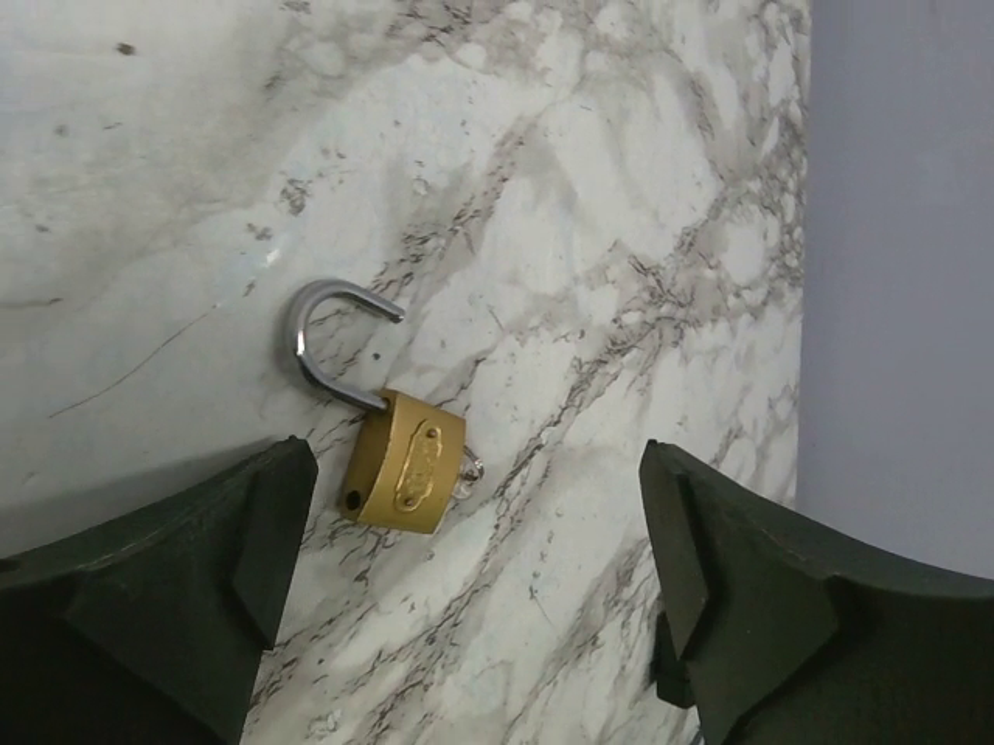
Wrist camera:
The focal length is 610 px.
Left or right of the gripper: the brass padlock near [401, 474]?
left
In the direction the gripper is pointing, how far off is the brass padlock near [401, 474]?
7 mm
